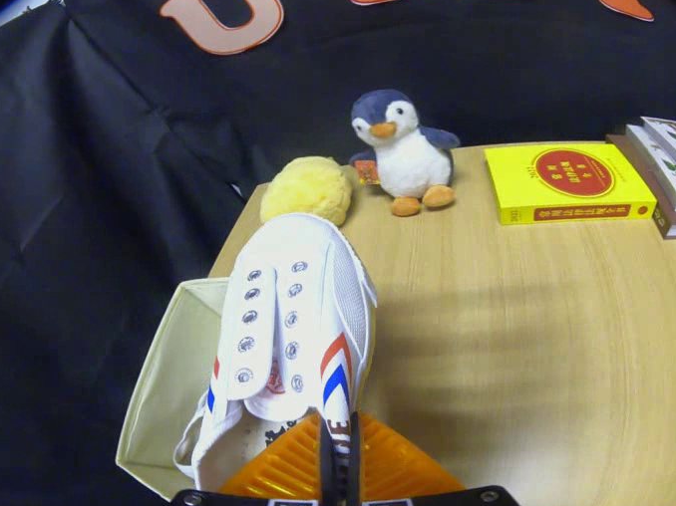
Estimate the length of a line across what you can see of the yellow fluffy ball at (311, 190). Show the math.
Physical size ≈ 14.8 cm
Edges: (266, 189), (353, 191)
Size in pixels = √((353 − 266)² + (191 − 189)²) = 87 px
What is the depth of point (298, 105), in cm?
70.8
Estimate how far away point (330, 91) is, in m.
0.64
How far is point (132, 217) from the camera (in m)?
0.85
